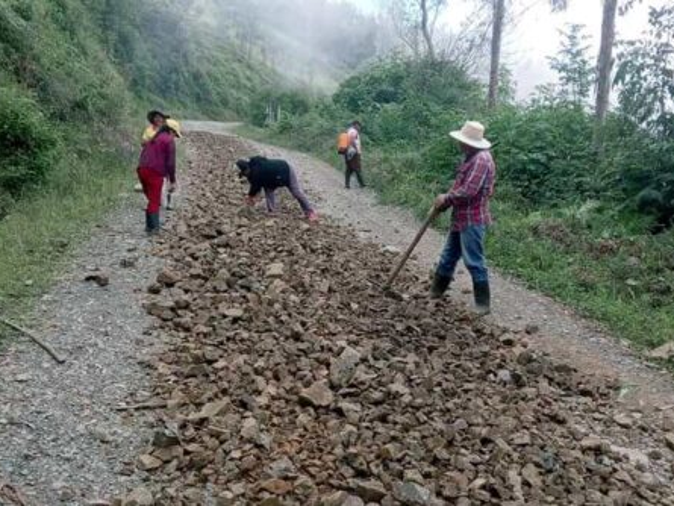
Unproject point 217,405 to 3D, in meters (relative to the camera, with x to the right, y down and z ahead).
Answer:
(-0.71, 0.90, 4.01)

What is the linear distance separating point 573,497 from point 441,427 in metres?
0.81

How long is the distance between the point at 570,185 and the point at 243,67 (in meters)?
51.3

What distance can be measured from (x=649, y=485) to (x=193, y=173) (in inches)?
504

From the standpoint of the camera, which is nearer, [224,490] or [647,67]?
[224,490]

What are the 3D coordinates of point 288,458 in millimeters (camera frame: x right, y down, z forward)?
(-256, 1083, 3572)

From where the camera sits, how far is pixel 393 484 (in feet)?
11.0

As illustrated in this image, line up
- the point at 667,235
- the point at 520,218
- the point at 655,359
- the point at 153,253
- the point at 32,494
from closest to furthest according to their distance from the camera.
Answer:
the point at 32,494
the point at 655,359
the point at 153,253
the point at 667,235
the point at 520,218

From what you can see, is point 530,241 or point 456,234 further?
point 530,241

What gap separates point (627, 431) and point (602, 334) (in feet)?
7.28

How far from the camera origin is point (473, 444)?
12.7 feet

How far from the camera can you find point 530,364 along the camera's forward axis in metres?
5.32

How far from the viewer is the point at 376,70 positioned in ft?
96.8

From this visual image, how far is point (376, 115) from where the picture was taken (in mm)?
24594

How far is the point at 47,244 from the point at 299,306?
3.34 m

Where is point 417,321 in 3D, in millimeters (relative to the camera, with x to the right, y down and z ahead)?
(714, 614, 6039)

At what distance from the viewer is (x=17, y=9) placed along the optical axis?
14.4 metres

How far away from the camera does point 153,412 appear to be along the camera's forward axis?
4048mm

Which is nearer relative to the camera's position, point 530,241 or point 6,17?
point 530,241

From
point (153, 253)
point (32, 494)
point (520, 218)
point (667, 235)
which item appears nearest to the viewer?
point (32, 494)

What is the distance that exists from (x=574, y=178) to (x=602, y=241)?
361cm

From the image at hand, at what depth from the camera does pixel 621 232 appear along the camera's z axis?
9894 millimetres

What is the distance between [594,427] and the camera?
4.46 metres
